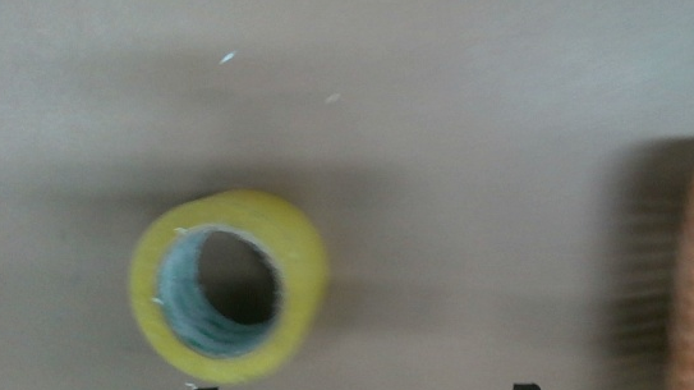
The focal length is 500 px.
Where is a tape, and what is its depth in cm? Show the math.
Position in the image: (211, 347)
Edges: (131, 287), (323, 287)
Span in the image = 323 - 131 = 192 px
True span ≈ 11.0 cm
Distance from the camera = focal length * true span / span in the image = 500 * 11.0 / 192 = 28.6 cm
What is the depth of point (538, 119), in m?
0.294
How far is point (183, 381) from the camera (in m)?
0.333
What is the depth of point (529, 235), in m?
0.306
